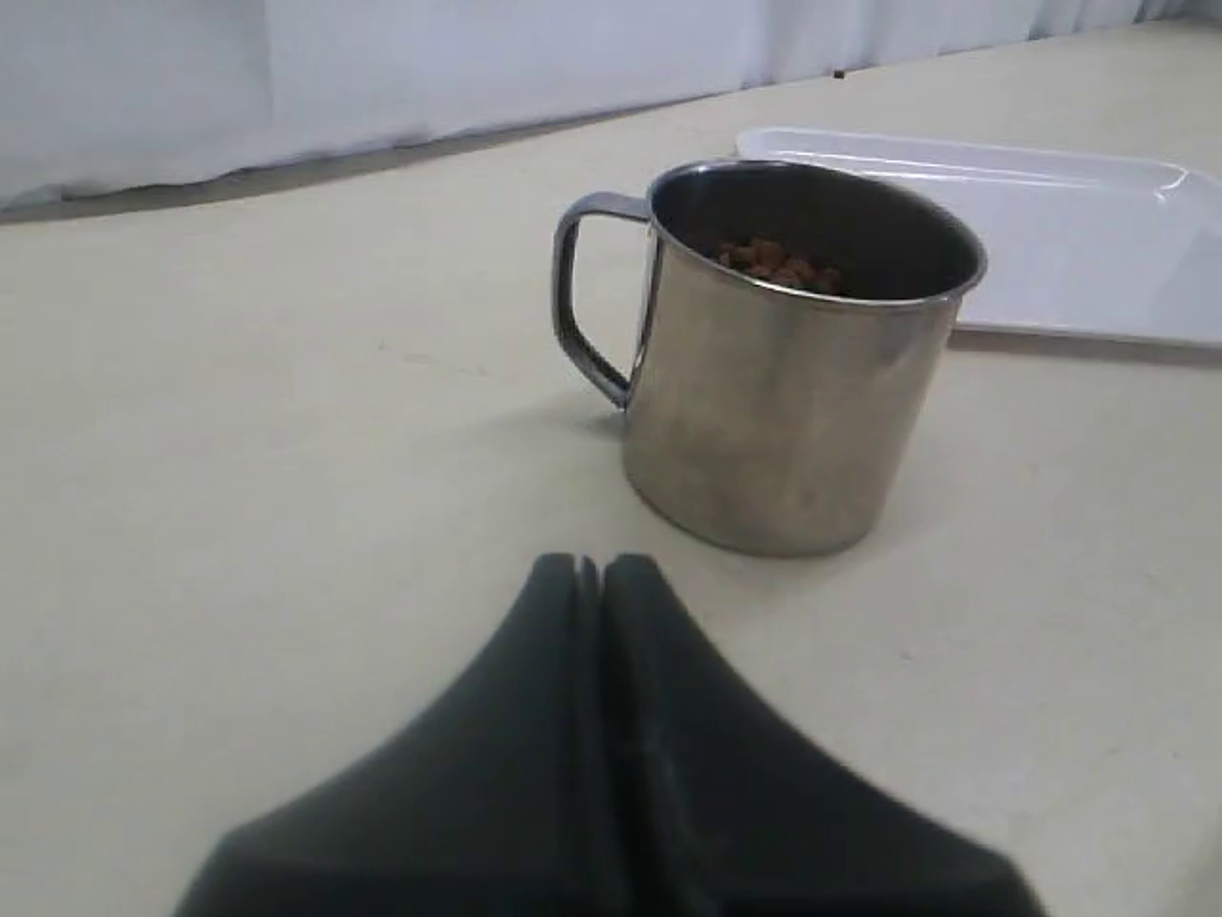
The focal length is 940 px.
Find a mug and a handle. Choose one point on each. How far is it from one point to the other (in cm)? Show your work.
Mug: pixel (770, 396), depth ≈ 21.4 cm
Handle: pixel (608, 381), depth ≈ 26.6 cm
Offset in the image plane ≈ 3.7 cm
Depth offset = 26.6 - 21.4 = 5.2 cm
Total distance = √(offset in the image plane² + depth offset²) = √(3.7² + 5.2²) = 6.4 cm
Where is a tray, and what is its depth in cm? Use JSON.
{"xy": [1104, 243], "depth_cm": 43.3}
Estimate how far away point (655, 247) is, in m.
0.222
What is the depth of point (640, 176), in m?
0.445
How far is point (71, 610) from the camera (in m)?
0.206
